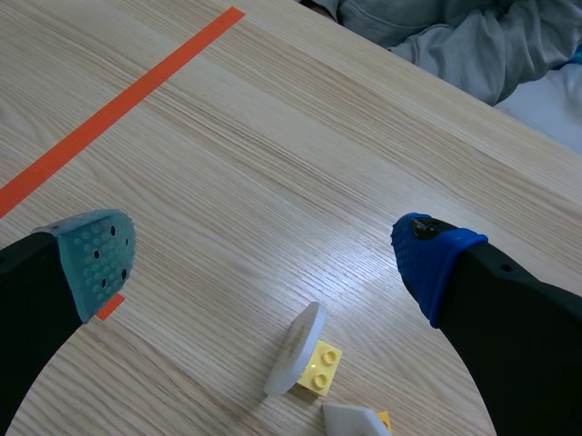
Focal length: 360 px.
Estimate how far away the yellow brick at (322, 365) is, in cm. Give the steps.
True size ≈ 3.2 cm
Edge pixels: (310, 390), (333, 346)
Size in pixels = √((333 - 310)² + (390 - 346)²) = 50 px
Distance from the camera = focal length × true size / size in pixels = 360 × 3.2 / 50 = 23.0 cm
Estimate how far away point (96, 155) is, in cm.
30.2
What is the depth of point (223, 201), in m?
0.303
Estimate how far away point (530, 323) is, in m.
0.067
